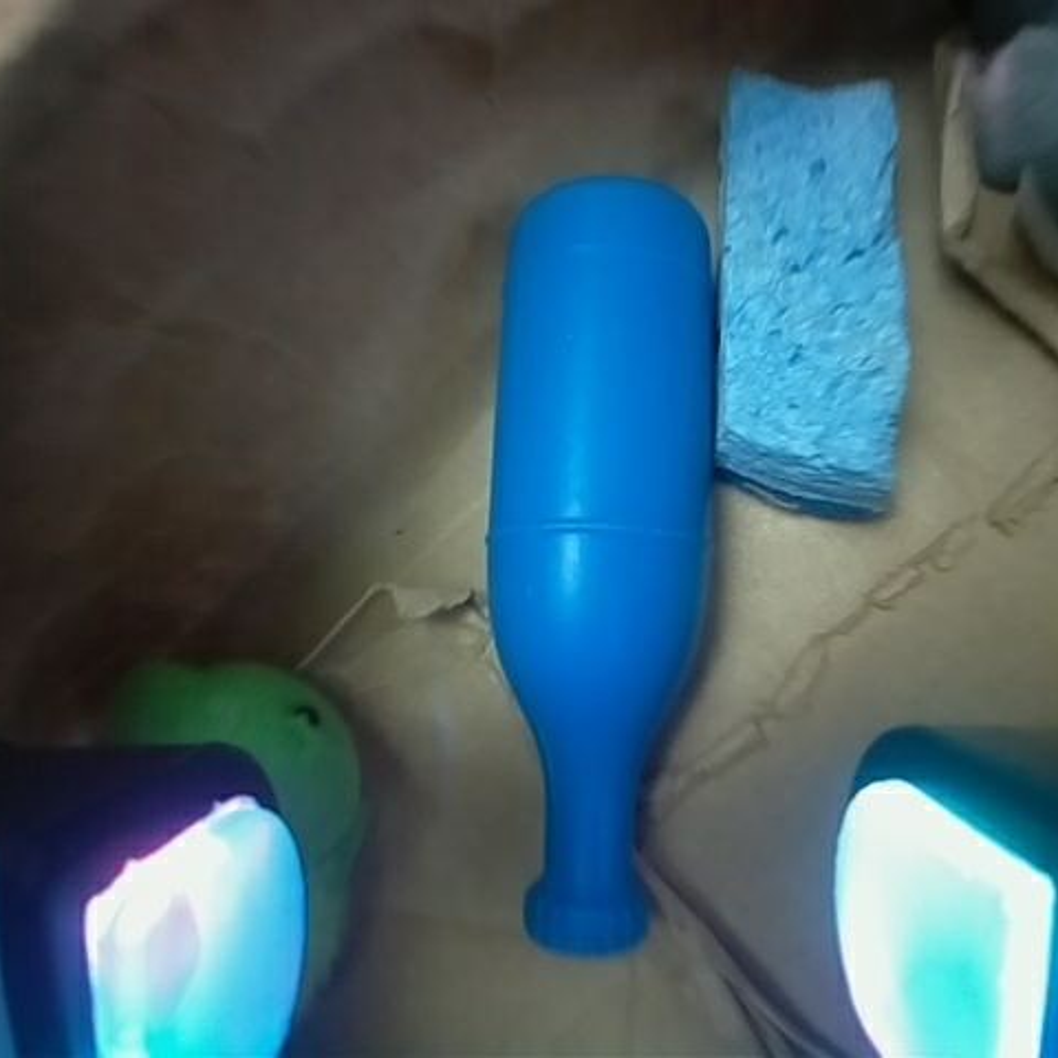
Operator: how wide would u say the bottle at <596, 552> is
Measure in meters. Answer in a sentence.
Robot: In reality, the bottle at <596, 552> is 0.032 m wide.
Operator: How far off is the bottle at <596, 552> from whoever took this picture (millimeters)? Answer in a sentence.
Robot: The camera sees the bottle at <596, 552> at a depth of 100 mm.
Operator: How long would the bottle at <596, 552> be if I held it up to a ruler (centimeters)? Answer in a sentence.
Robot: Based on the photo, the length of the bottle at <596, 552> is estimated at 11.0 cm.
